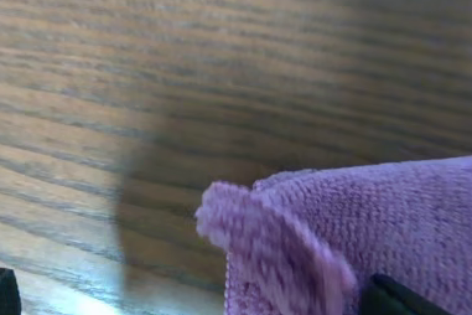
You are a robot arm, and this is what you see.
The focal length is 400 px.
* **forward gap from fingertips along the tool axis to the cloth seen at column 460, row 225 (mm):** 15
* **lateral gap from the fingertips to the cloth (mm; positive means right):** +73
